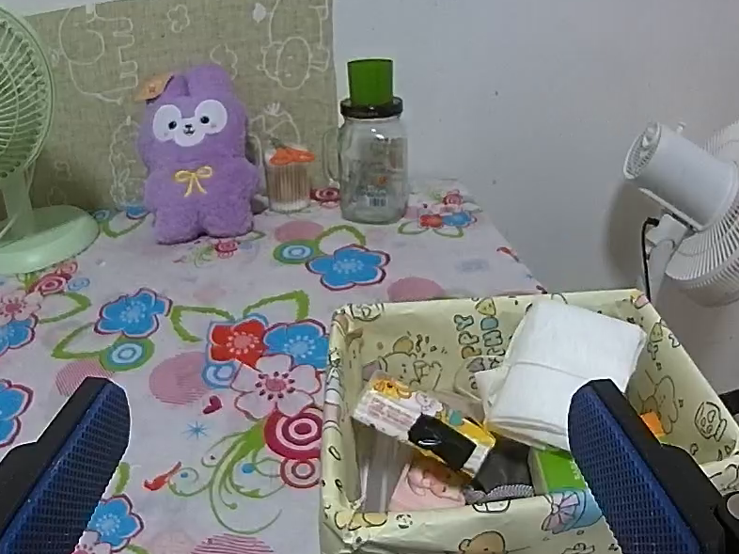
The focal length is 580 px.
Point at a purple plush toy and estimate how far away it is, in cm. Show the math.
Position in the image: (192, 138)
Edges: (142, 159), (245, 147)
Size in the image = √((245 - 142)² + (159 - 147)²) = 104 px
Real size ≈ 12.7 cm
Depth = focal length · real size / size in the image = 580 · 12.7 / 104 = 70.8 cm
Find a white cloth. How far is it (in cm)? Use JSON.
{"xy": [563, 346], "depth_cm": 28.7}
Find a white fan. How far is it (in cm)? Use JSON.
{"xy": [735, 194], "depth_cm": 67.6}
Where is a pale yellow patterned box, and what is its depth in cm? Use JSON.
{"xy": [526, 550], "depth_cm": 20.6}
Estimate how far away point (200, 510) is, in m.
0.317
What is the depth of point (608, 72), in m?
0.805
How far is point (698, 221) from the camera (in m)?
0.718
